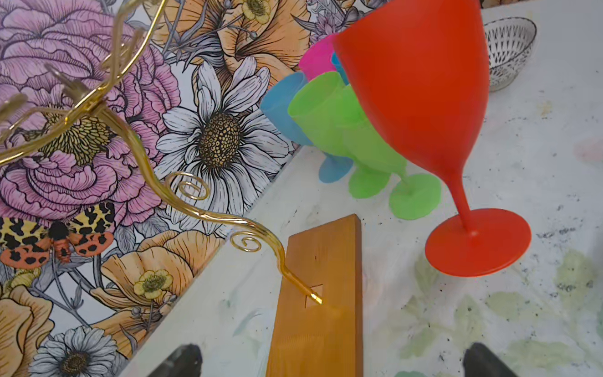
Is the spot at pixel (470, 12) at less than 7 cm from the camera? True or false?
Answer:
False
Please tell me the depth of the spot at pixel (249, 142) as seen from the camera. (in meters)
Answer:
0.664 m
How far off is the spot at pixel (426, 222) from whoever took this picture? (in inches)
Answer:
15.0 in
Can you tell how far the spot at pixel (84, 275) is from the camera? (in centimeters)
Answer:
56.5 cm
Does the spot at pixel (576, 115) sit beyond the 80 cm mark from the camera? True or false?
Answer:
False
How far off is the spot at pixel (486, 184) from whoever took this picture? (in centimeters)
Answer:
35.9 cm
